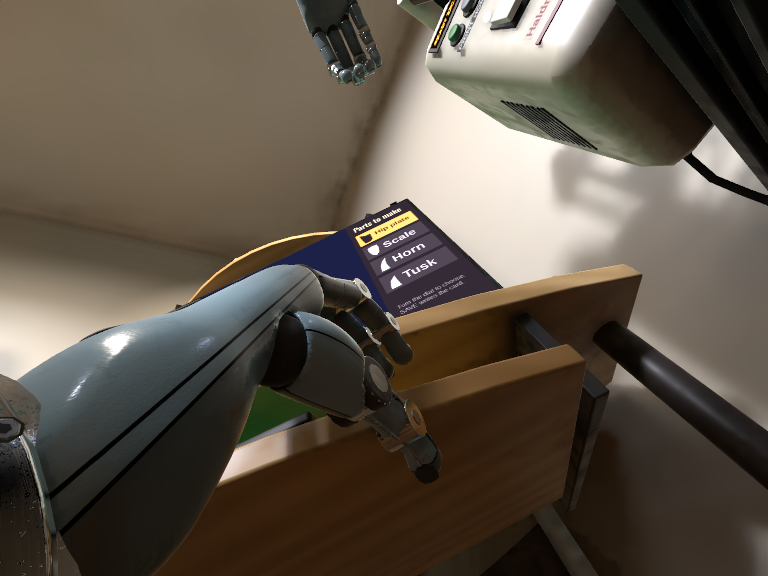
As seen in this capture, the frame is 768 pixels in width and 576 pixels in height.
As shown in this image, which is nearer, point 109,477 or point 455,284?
point 109,477

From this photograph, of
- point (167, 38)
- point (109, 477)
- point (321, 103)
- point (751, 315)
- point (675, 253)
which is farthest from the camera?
point (321, 103)

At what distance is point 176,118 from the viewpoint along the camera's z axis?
58.20 inches

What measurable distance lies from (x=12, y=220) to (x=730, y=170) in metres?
2.41

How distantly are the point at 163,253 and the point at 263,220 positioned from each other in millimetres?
546

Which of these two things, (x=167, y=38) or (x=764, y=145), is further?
(x=167, y=38)

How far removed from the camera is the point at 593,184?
63.9 centimetres

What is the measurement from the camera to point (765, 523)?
384 millimetres

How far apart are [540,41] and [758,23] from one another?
12.8 centimetres

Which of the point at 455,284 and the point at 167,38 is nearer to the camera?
the point at 455,284

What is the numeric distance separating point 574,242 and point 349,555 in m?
0.65

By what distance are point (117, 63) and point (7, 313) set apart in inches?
41.64

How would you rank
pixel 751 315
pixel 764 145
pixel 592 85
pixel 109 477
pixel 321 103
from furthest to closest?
1. pixel 321 103
2. pixel 751 315
3. pixel 764 145
4. pixel 592 85
5. pixel 109 477

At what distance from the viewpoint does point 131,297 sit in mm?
1374

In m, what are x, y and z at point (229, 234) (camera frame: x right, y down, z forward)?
(-0.900, -0.312, 1.854)

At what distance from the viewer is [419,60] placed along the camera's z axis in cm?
140.0

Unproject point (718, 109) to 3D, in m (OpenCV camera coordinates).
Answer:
(0.262, -0.140, 0.249)

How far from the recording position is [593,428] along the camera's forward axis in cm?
29.6

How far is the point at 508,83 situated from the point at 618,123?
0.336ft

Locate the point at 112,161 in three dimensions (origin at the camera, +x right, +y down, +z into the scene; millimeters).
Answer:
(-1273, -593, 1493)

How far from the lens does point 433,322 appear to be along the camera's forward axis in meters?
0.30

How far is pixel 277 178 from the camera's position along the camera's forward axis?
1765 mm

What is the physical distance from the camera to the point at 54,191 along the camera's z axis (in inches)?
58.56
